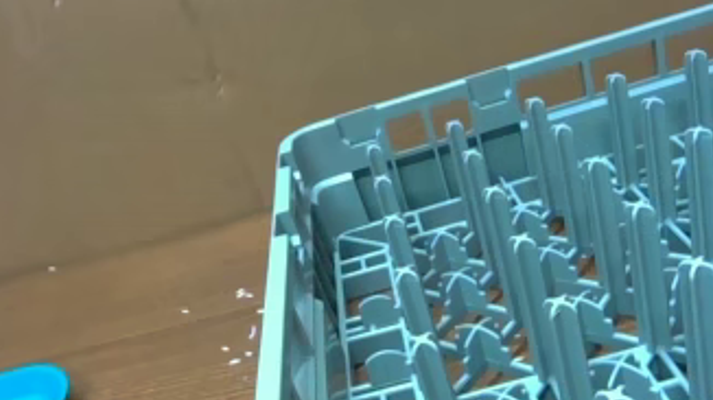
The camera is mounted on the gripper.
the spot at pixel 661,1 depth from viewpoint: 55.5 cm.
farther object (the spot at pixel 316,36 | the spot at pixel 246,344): The spot at pixel 316,36.
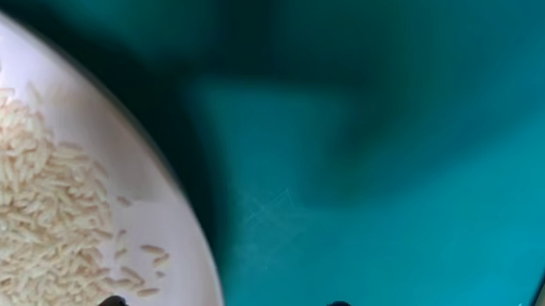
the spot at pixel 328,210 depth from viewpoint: 11.7 cm.
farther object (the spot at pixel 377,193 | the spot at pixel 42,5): The spot at pixel 377,193.
